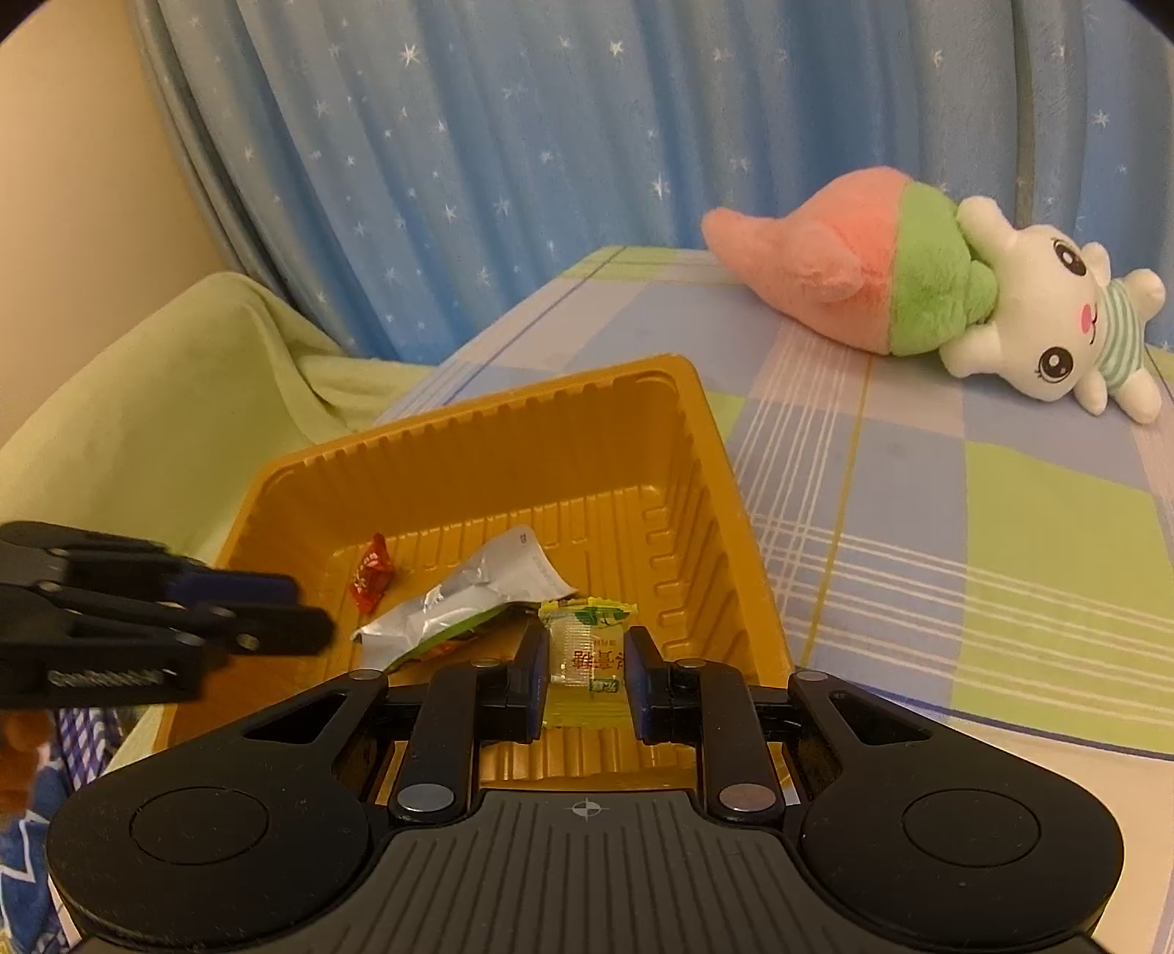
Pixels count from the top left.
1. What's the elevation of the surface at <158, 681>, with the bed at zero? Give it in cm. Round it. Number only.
14
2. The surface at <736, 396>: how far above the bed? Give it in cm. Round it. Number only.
0
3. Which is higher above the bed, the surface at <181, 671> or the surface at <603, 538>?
surface at <181, 671>
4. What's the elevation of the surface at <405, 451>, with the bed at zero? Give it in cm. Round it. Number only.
5
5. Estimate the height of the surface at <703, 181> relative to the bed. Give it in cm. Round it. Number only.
7
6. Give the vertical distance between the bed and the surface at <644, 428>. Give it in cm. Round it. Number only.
4
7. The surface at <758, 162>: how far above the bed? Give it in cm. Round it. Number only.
9
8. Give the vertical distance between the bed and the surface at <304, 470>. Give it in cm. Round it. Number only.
6
